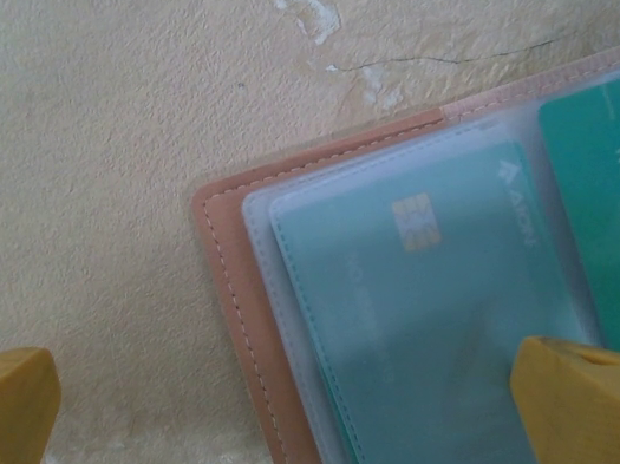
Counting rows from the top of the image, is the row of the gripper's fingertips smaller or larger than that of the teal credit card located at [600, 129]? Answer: larger
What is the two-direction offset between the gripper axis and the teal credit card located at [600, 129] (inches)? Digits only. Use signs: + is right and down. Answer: (2.4, -1.8)
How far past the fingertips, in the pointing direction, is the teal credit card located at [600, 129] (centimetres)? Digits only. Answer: 1.6
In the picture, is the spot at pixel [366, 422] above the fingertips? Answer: no
